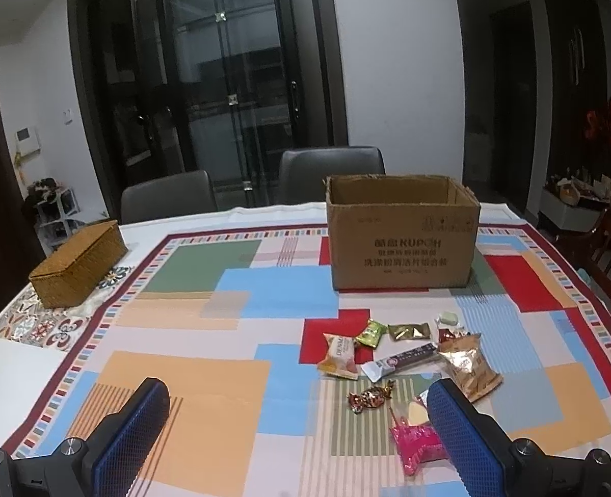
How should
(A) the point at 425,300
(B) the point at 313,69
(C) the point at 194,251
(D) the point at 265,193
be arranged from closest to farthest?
(A) the point at 425,300 → (C) the point at 194,251 → (B) the point at 313,69 → (D) the point at 265,193

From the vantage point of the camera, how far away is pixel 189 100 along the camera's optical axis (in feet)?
5.080

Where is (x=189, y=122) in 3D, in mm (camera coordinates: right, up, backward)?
(-654, 742, -1619)

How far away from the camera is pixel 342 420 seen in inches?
11.83

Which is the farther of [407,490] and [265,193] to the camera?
[265,193]

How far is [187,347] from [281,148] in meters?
1.412

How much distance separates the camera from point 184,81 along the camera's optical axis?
4.898 ft

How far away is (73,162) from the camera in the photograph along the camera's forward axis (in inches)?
65.02

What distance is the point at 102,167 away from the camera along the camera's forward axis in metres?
1.681

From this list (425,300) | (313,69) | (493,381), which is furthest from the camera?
(313,69)

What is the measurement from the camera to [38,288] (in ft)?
1.757

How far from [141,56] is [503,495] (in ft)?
6.955

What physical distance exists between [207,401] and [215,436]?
5.4cm

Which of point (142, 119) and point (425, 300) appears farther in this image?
point (142, 119)

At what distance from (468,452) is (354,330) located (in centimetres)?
36.1

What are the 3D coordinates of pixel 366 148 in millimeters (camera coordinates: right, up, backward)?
(217, 361, -1070)

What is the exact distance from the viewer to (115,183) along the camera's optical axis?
182.6 centimetres

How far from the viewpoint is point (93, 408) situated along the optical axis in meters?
0.321

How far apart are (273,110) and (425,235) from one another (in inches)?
53.66

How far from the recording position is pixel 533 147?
7.229ft

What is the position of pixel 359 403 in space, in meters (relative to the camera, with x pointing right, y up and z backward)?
(0.060, -0.167, -0.307)

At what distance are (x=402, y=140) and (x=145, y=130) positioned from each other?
1477mm

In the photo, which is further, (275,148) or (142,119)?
(142,119)
